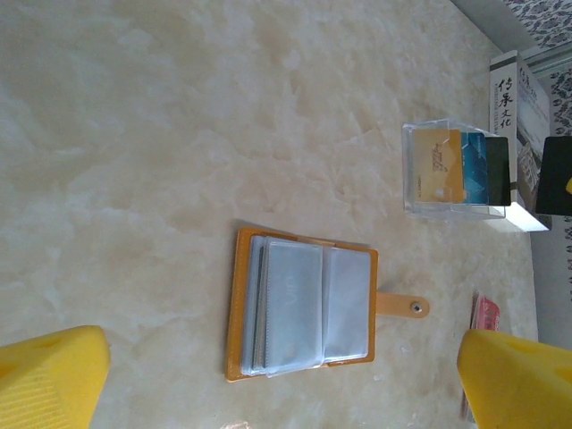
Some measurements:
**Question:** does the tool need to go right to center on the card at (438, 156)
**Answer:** Yes

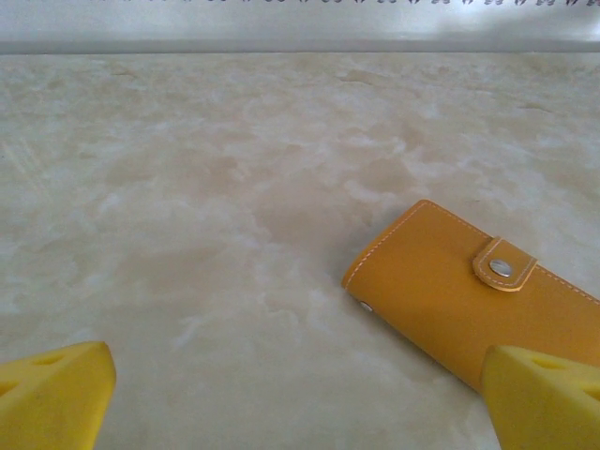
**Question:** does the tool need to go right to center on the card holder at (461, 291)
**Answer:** Yes

